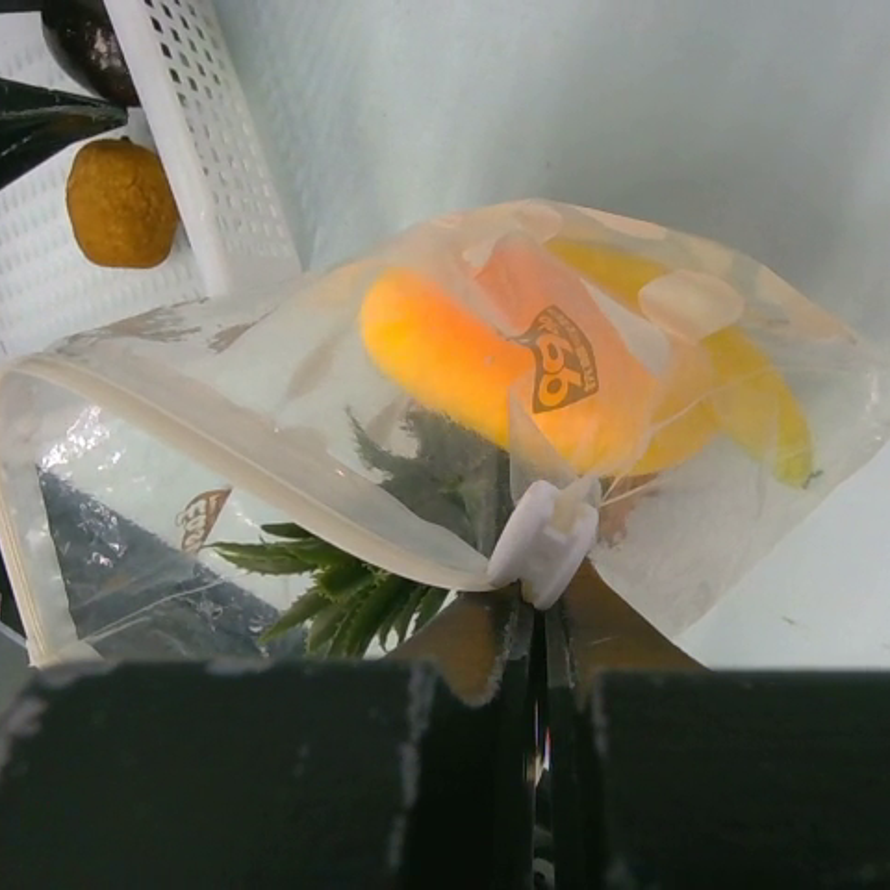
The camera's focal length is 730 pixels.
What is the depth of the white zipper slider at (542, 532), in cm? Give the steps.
Real size ≈ 1.3 cm
Edge pixels: (510, 517), (588, 553)
Size in the image = √((588 - 510)² + (553 - 517)²) = 86 px
Depth = focal length · real size / size in the image = 730 · 1.3 / 86 = 11.0 cm
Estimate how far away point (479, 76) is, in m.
0.344
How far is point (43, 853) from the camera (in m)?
0.030
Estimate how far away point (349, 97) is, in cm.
36.8
